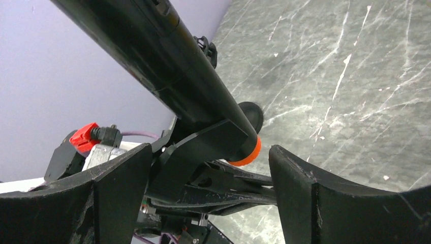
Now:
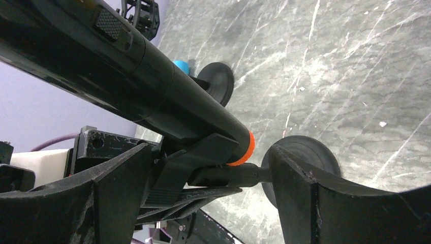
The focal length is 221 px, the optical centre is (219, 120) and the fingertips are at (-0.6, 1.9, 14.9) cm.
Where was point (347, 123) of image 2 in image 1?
[357, 172]
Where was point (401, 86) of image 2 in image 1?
[402, 150]
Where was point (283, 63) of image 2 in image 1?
[309, 114]
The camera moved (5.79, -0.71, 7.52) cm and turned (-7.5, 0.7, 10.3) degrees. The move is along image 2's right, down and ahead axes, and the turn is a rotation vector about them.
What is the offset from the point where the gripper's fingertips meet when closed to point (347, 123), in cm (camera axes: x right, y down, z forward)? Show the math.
Same point in image 1: (357, 172)
Lens distortion: small
Corrected for the turn = (357, 172) rotated by (7.5, -0.7, -10.3) degrees = (356, 118)
Shift in x = 356 − 347 = 9 px, too small to triangulate
Depth ≈ 27.4 cm
Right of the camera = (x − centre x) × depth ÷ focal length = (347 − 219) × 27.4 ÷ 221 = 15.9 cm
Down from the camera = (y − centre y) × depth ÷ focal length = (123 − 120) × 27.4 ÷ 221 = 0.4 cm
From the fingertips = (right, down, depth) − fingertips = (15.9, 0.4, 27.4) − (-0.6, 1.9, 14.9) = (16.5, -1.5, 12.5) cm
Would closing now pinch that exact spot? no
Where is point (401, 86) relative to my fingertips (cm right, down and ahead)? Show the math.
Same point in image 1: (402, 150)
Lens distortion: small
Corrected for the turn = (402, 150) rotated by (7.5, -0.7, -10.3) degrees = (397, 88)
Shift in x = 397 − 401 = -4 px, too small to triangulate
Depth ≈ 24.2 cm
Right of the camera ≈ 20.2 cm
Down from the camera ≈ -3.9 cm
From the fingertips = (right, down, depth) − fingertips = (20.2, -3.9, 24.2) − (-0.6, 1.9, 14.9) = (20.8, -5.8, 9.3) cm
Would closing now pinch that exact spot? no
